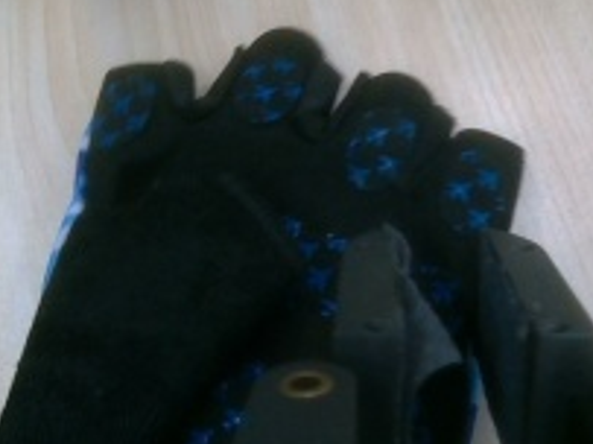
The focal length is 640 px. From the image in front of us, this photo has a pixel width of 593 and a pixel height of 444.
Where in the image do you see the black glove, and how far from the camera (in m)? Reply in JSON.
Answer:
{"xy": [243, 328], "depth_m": 0.094}

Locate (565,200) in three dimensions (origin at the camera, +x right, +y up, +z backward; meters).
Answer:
(0.056, 0.005, -0.126)

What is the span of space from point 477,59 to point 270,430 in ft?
0.351

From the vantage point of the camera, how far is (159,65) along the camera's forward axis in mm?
139

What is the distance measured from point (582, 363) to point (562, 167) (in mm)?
73

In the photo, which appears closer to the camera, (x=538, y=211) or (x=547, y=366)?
(x=547, y=366)

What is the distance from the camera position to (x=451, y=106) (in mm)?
137

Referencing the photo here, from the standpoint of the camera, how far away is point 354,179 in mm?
108

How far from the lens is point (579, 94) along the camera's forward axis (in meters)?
0.134

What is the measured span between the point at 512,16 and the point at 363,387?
108 mm

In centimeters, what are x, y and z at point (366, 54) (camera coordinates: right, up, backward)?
(1.6, 3.8, -14.5)

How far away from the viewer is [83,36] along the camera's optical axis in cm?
15.7

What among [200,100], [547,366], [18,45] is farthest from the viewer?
[18,45]

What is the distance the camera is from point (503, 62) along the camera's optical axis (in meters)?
0.140

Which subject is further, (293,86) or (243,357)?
(293,86)

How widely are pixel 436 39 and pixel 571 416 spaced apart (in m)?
0.100

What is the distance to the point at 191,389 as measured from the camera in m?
0.091

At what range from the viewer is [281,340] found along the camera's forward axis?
9.7 centimetres
